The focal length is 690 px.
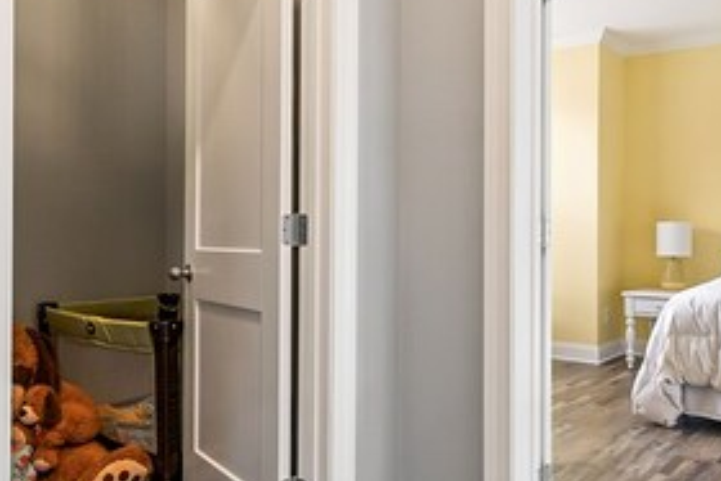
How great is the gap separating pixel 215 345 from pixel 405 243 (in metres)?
0.71

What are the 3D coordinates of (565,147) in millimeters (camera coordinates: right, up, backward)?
(1749, 787, -5714)

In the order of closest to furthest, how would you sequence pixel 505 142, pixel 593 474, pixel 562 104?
1. pixel 505 142
2. pixel 593 474
3. pixel 562 104

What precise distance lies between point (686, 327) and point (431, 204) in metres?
2.48

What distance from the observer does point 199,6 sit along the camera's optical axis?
2.41 meters

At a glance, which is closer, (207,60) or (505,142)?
(505,142)

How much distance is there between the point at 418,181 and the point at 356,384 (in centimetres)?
62

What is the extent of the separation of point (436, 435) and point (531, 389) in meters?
0.31

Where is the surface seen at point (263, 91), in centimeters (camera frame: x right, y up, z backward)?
(-26, 43, -199)

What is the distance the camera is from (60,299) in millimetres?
3717

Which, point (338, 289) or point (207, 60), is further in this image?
point (207, 60)

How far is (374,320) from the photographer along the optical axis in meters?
2.02

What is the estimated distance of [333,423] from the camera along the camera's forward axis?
1864 millimetres

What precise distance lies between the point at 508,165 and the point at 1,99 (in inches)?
46.3

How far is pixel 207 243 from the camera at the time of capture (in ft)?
7.68

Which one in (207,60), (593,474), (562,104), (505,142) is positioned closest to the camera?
(505,142)

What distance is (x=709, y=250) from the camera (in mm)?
5620

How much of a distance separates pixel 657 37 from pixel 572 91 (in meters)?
0.84

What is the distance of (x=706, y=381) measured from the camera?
3676 mm

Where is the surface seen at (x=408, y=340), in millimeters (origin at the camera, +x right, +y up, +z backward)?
(153, -300, -2094)

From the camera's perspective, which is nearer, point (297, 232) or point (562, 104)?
point (297, 232)

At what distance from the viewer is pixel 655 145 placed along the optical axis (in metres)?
5.90

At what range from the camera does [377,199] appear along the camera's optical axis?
203cm
